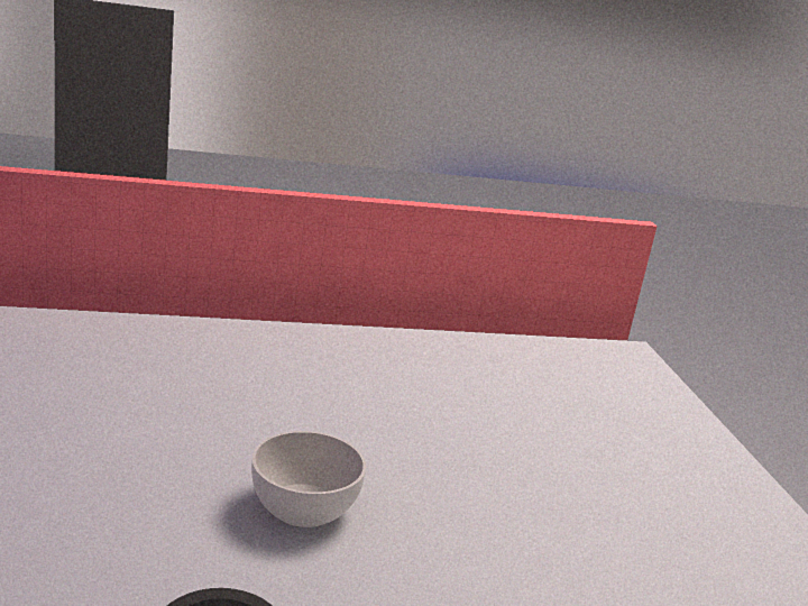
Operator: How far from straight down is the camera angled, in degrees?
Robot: 68 degrees
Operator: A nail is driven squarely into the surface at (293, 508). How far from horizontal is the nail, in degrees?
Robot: 12 degrees
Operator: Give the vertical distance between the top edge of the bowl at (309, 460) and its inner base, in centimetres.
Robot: 4.9 cm
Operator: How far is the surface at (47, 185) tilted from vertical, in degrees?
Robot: 0 degrees
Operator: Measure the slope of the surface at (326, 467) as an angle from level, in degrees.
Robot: 64 degrees
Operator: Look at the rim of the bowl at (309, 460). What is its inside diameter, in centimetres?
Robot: 10.2 cm
